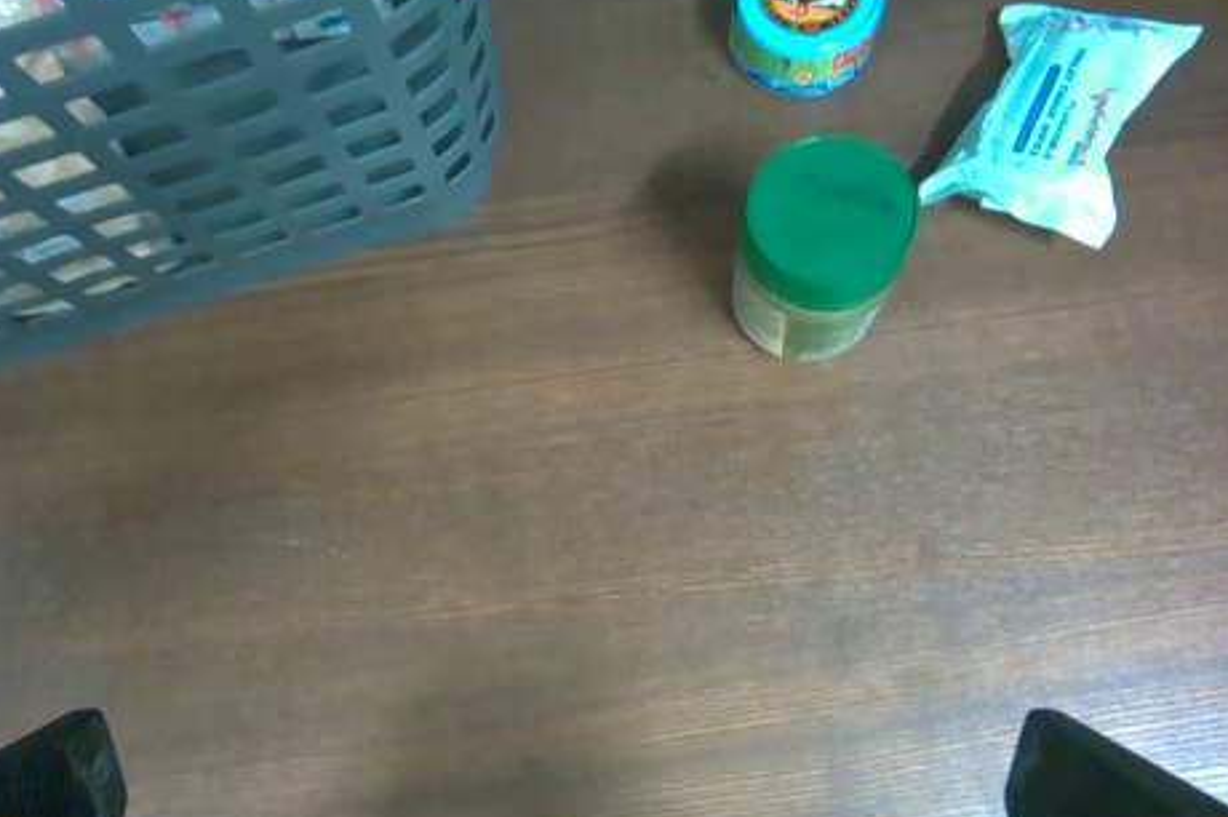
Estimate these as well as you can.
Measure the green-lidded jar for me, longest side. Give it in cm. Reply in plain English. -> Around 9.7 cm long.
